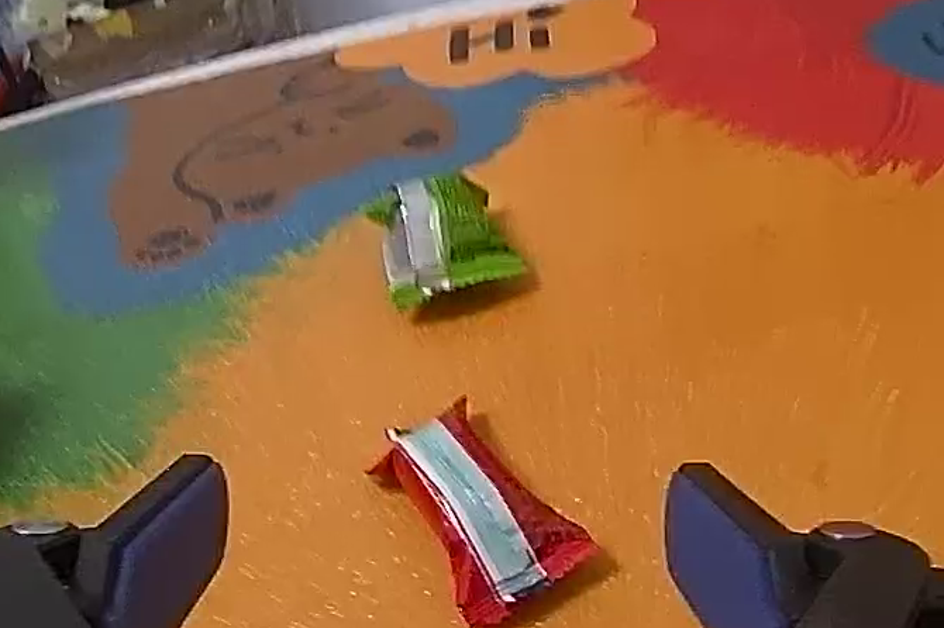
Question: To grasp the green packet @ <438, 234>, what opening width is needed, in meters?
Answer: Around 0.037 meters, I'd say.

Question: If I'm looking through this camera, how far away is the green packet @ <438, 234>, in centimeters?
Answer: The green packet @ <438, 234> sits about 33.0 centimeters away.

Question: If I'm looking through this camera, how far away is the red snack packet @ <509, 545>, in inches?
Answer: 9.2 inches, roughly.

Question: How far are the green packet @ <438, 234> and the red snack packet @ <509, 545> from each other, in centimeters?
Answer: ~12.0 centimeters

